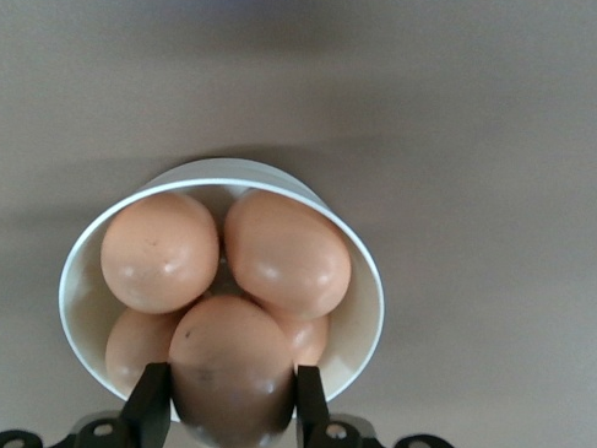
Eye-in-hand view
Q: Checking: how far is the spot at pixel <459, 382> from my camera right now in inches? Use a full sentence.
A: From the lens, the spot at pixel <459, 382> is about 10.6 inches away.
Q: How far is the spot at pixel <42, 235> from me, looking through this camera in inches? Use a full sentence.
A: Measured from the camera, the spot at pixel <42, 235> is 8.1 inches away.
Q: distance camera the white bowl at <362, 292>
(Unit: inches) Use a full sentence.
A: Relative to the camera, the white bowl at <362, 292> sits at a depth of 7.4 inches.
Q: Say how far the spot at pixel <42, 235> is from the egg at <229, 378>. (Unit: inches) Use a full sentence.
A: Measured in 3D, the distance from the spot at pixel <42, 235> to the egg at <229, 378> is 4.8 inches.
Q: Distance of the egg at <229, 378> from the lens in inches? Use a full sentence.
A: The image puts the egg at <229, 378> at a depth of 5.5 inches.
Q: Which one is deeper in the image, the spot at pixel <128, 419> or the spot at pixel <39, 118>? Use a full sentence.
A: Between the spot at pixel <39, 118> and the spot at pixel <128, 419>, the object deeper in the scene is the spot at pixel <39, 118>.
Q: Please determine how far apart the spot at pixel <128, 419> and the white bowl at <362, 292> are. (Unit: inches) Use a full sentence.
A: A string stretched from the spot at pixel <128, 419> to the white bowl at <362, 292> would measure 3.9 inches.
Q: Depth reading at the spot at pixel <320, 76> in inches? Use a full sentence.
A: The z-distance from the camera to the spot at pixel <320, 76> is 7.1 inches.
